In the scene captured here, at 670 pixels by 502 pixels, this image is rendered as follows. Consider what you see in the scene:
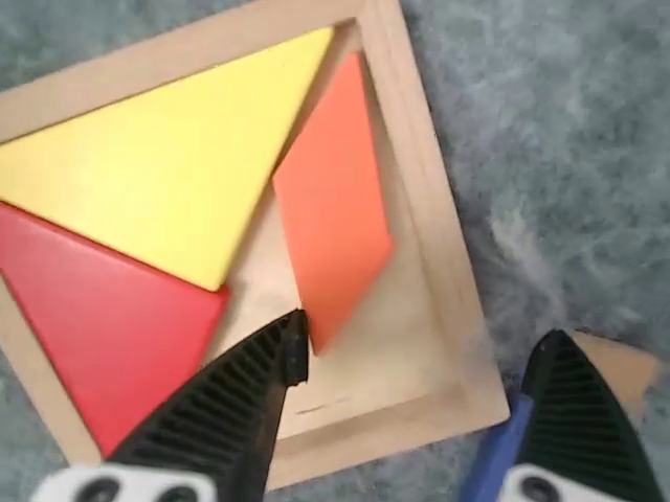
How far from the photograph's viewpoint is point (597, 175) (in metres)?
0.12

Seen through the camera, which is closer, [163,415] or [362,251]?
[163,415]

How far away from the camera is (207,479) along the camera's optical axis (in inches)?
2.92

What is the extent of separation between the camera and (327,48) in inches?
4.45

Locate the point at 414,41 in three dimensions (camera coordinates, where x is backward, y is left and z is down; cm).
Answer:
(-11.7, -2.1, -5.0)

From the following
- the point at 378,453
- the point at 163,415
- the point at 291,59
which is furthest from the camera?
the point at 378,453

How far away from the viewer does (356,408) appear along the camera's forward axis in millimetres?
145

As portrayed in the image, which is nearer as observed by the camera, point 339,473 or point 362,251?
point 362,251

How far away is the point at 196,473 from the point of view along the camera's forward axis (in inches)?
3.04

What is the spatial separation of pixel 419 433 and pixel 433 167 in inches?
3.07

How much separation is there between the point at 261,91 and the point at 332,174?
1.02 inches

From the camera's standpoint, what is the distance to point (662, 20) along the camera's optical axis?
114mm

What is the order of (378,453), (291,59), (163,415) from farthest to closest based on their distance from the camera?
(378,453) > (291,59) > (163,415)

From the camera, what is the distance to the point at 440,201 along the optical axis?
12.2 centimetres

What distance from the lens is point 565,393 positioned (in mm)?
96

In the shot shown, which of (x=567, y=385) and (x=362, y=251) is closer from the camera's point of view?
(x=567, y=385)

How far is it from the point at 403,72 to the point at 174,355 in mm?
95

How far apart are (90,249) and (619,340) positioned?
14.9 centimetres

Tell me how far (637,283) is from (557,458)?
0.249 feet

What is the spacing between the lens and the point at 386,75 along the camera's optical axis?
0.11 metres

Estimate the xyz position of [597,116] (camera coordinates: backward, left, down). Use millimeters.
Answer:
(-121, -68, -33)

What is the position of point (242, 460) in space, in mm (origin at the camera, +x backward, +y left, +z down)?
(-81, 15, 37)
